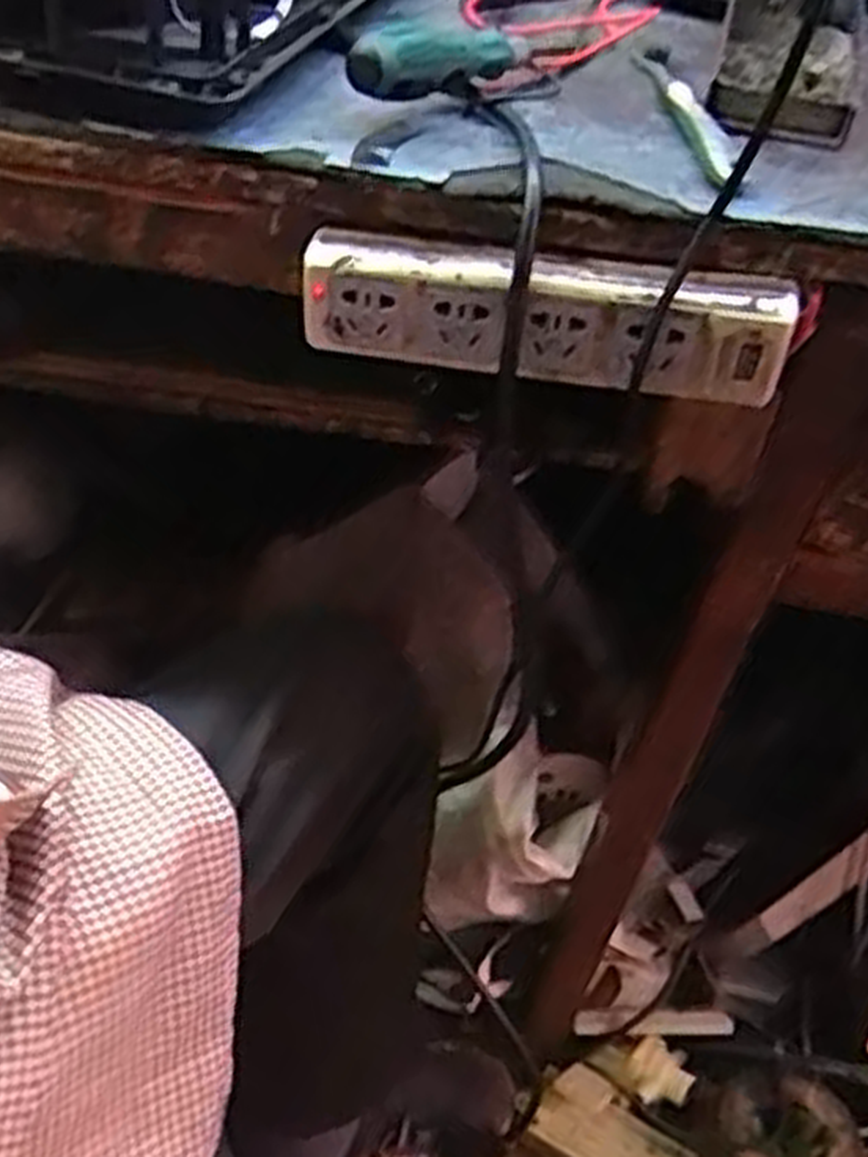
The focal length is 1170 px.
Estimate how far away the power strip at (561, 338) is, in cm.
52.2
